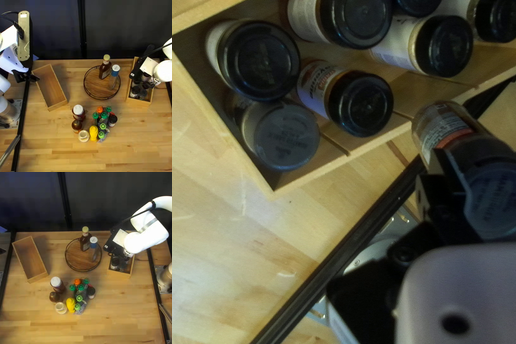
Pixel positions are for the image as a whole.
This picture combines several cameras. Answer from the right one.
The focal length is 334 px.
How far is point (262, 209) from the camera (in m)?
0.35
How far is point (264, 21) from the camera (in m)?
0.18
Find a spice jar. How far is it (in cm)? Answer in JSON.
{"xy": [446, 129], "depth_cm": 19.0}
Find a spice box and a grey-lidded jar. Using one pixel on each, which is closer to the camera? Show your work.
Spice box: at (416, 91), depth ≈ 32.0 cm
Grey-lidded jar: at (285, 137), depth ≈ 20.2 cm
Compare the depths: 20.2 < 32.0
Closer to the camera: grey-lidded jar
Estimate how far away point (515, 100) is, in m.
0.49
